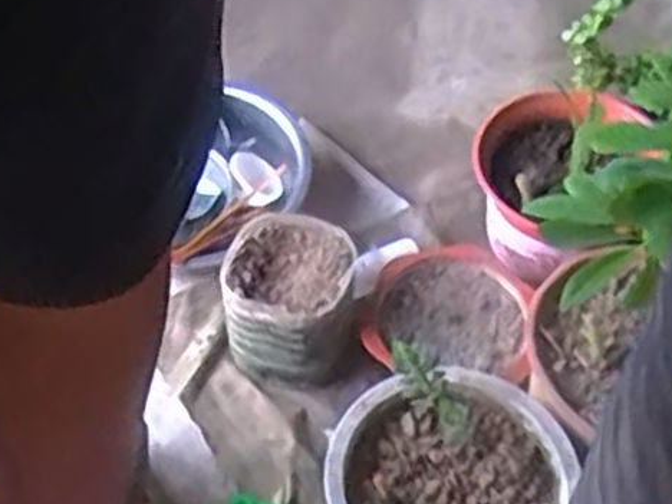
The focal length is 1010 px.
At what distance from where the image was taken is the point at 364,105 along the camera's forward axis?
5.175 feet

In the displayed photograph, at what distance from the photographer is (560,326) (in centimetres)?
115.2

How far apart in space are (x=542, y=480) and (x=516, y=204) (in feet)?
1.124

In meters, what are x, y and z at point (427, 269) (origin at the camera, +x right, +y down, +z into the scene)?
(0.119, 0.023, 1.326)

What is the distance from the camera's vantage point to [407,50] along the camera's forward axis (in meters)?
1.700

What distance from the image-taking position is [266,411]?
1.254 metres

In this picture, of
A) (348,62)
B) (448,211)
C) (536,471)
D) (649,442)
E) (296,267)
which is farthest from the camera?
(348,62)

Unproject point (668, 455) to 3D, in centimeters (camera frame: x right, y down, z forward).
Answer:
(16.1, 9.9, 49.2)

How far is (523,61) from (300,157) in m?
0.434

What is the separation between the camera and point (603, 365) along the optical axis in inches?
44.16

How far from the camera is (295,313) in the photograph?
3.868ft

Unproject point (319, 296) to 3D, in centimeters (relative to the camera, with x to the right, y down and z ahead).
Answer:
(-2.0, 5.3, 119.3)

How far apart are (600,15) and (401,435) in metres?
0.528

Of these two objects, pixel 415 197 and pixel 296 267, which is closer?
pixel 296 267

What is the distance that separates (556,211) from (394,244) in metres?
0.399

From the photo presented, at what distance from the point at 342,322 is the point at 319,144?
1.047ft

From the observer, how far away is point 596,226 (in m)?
0.987

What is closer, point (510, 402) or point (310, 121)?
point (510, 402)

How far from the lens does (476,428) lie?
44.31 inches

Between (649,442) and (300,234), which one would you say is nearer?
(649,442)

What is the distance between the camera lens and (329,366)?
1310mm

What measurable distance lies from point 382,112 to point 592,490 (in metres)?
1.032

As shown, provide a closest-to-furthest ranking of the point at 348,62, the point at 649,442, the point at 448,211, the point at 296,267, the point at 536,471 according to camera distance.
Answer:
the point at 649,442 → the point at 536,471 → the point at 296,267 → the point at 448,211 → the point at 348,62
